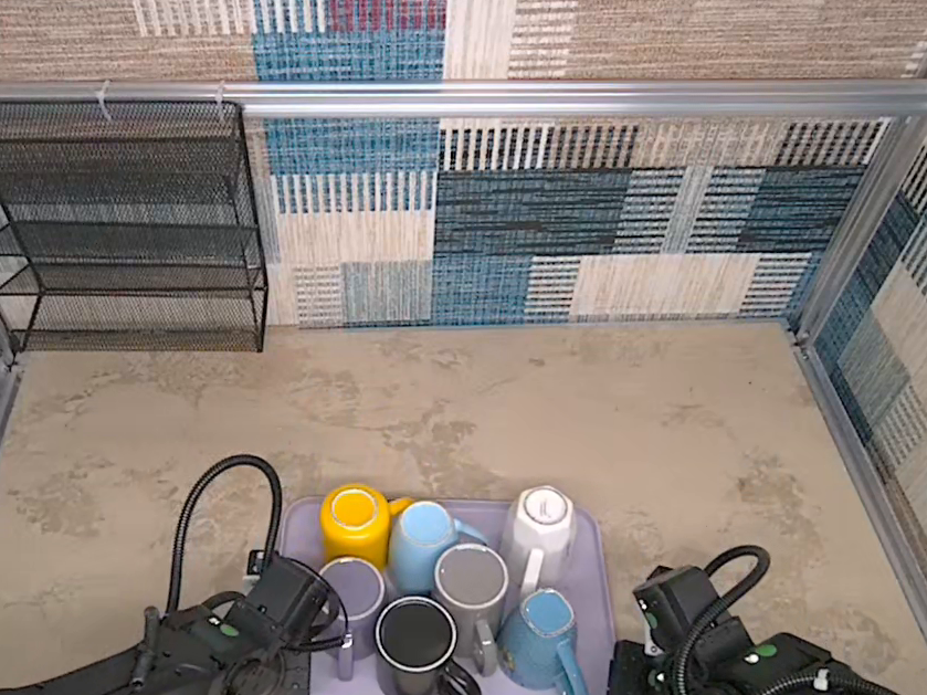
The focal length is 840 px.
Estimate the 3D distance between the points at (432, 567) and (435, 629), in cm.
6.2
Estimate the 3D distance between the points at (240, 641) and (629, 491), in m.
0.596
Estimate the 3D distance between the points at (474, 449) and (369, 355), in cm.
22.5
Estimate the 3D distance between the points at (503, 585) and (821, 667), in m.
0.307
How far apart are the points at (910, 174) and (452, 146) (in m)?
0.565
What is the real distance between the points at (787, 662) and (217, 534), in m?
0.639
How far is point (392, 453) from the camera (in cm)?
110.0
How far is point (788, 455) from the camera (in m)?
1.094
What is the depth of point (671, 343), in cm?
122.3
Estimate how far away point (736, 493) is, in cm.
105.6
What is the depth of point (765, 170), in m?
1.079
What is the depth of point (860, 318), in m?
1.150
